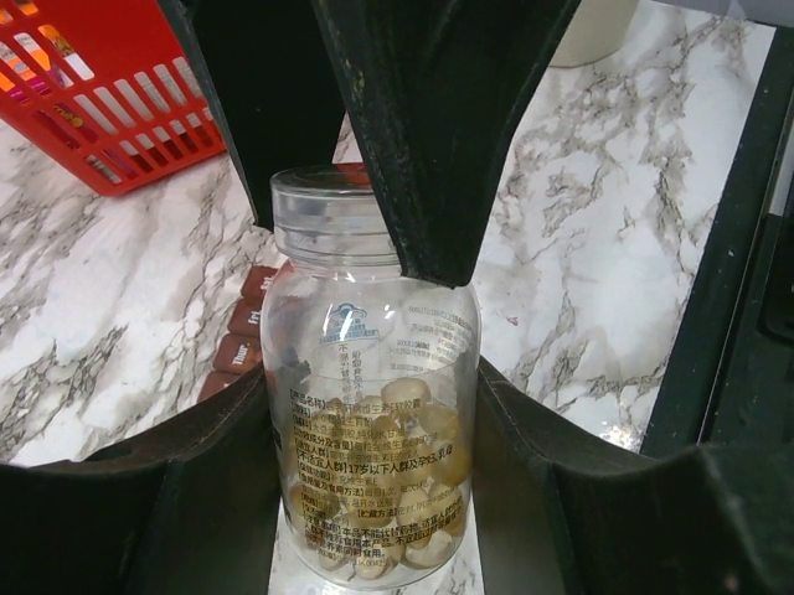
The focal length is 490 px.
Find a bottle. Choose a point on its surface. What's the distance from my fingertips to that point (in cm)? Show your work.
Where the fingertips would meet: at (379, 364), depth ~ 14.9 cm
Bottle: at (370, 347), depth ~ 9.4 cm
Ahead = object depth - fingertip depth = 9.4 - 14.9 = -5.5 cm
Right of the fingertips ~ 0.1 cm
Down from the fingertips ~ -1.0 cm
Straight-line distance = sqrt(ahead**2 + right**2 + down**2) = sqrt((-5.5)**2 + 0.1**2 + (-1.0)**2) = 5.6 cm
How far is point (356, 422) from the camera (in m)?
0.097
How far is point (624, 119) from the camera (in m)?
0.441
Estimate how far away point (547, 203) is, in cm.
40.5
